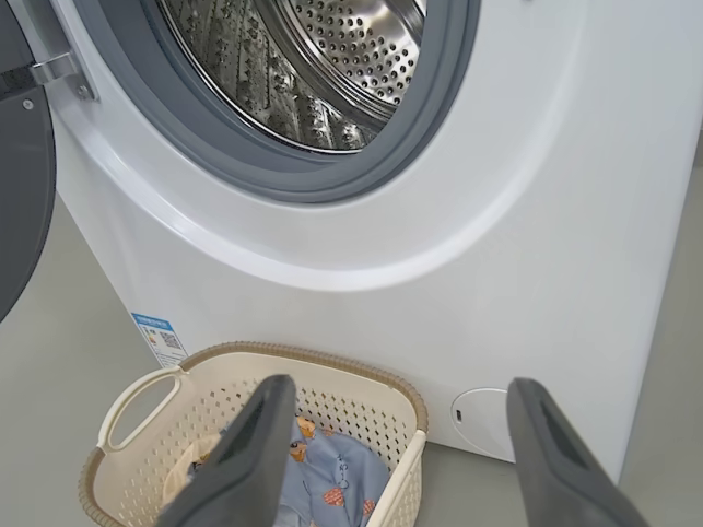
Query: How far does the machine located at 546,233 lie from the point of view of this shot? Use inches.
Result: 13.5in or so.
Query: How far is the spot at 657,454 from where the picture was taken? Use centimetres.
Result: The camera is 49.8cm from the spot at 657,454.
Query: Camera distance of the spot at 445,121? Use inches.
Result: Somewhere near 14.0in.
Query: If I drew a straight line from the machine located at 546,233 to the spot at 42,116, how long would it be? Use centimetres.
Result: Somewhere around 40.9cm.
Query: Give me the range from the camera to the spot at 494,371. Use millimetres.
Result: Maybe 436mm.
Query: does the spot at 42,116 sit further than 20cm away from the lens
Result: yes
